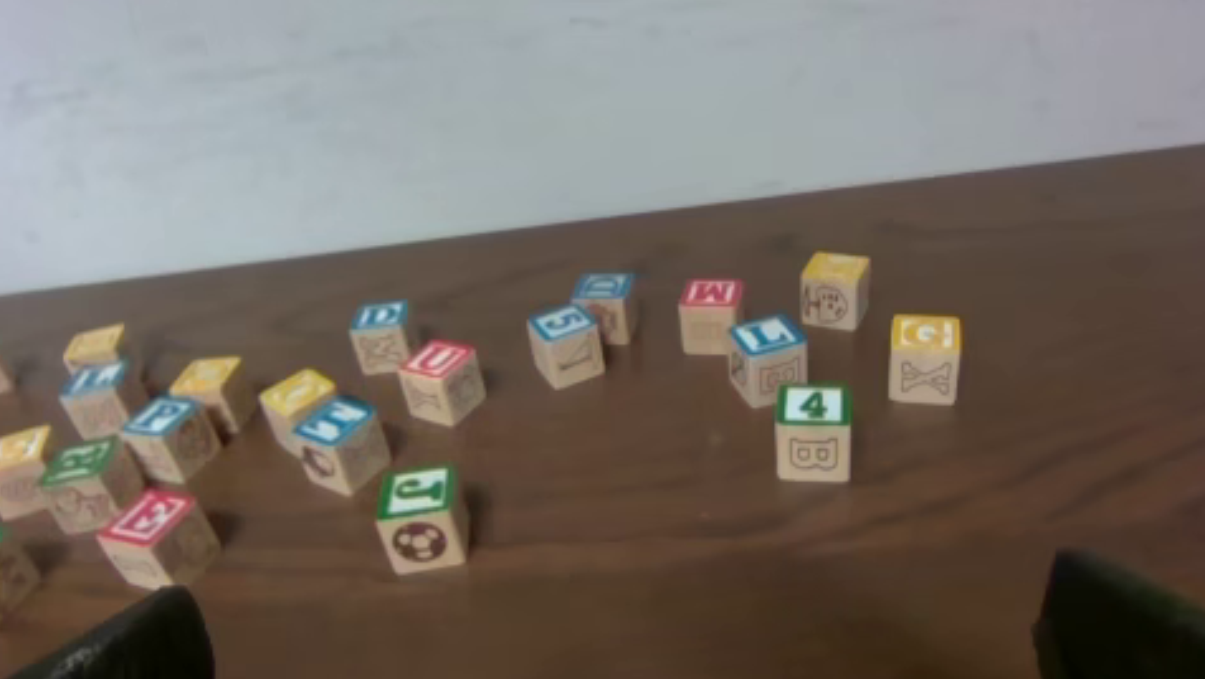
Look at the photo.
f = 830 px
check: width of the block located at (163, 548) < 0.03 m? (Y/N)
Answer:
N
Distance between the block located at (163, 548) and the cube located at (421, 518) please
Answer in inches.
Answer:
4.3 in
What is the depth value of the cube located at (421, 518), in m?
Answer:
0.323 m
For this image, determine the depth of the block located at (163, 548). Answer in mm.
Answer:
331 mm
